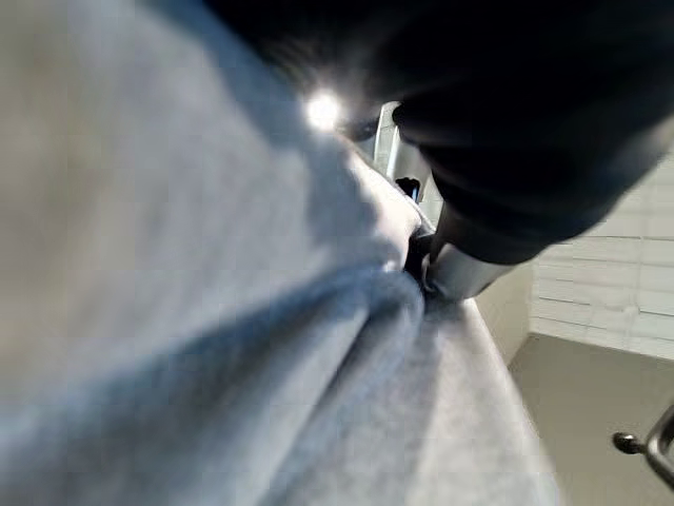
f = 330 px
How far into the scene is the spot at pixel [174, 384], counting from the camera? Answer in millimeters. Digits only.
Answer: 69
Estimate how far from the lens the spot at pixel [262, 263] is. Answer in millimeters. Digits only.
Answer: 83
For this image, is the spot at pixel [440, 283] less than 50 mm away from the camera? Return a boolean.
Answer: False
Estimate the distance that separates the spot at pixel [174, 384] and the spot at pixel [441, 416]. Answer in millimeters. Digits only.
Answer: 64
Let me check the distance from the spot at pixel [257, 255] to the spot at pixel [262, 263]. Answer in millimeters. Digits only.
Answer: 2
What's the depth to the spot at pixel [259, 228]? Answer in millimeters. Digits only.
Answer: 83
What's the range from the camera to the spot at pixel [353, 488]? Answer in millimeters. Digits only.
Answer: 72
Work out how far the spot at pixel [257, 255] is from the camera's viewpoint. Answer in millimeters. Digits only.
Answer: 83
